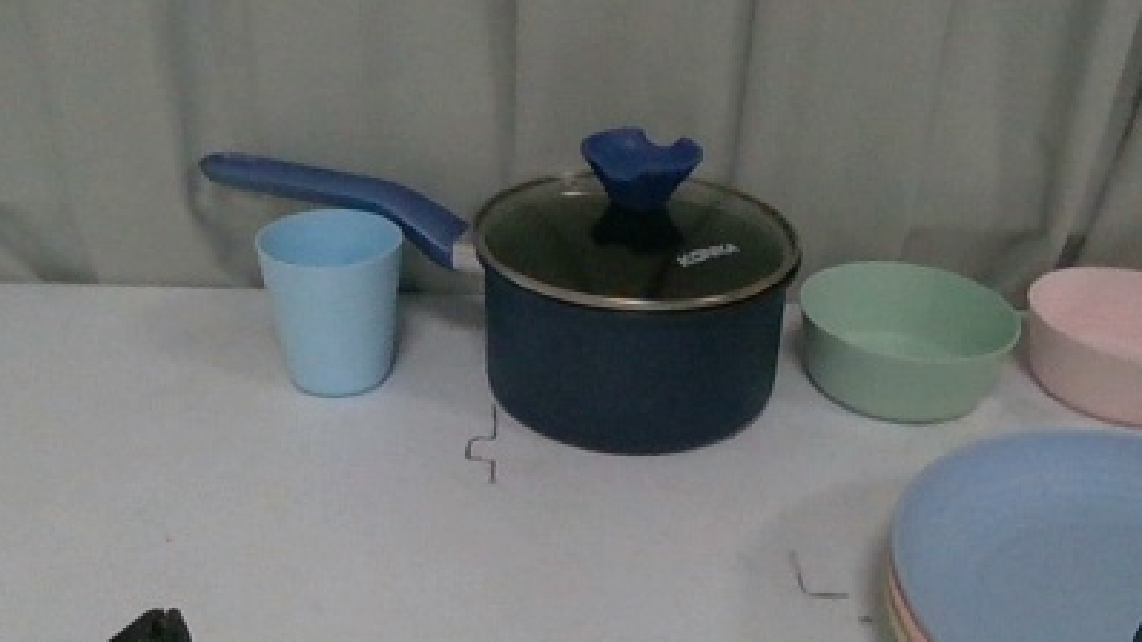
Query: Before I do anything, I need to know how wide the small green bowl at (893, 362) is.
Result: 11.0 cm
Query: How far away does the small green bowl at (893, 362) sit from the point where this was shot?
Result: 58.7 cm
